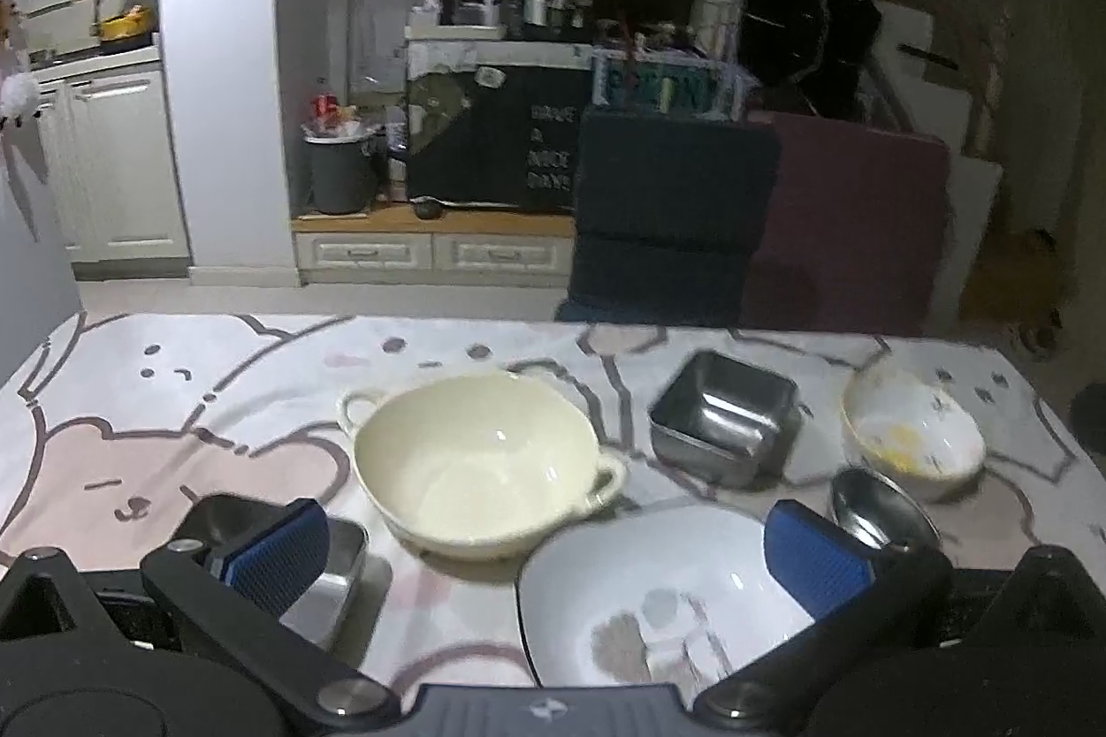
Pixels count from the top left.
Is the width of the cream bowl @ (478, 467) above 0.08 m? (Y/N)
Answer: Y
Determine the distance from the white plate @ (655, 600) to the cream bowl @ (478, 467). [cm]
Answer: approximately 18.2 cm
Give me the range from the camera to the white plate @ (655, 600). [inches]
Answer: approximately 16.8 in
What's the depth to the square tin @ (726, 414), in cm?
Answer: approximately 60.4 cm
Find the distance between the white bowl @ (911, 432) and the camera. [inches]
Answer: approximately 22.9 in
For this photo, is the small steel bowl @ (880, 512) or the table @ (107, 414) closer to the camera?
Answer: the small steel bowl
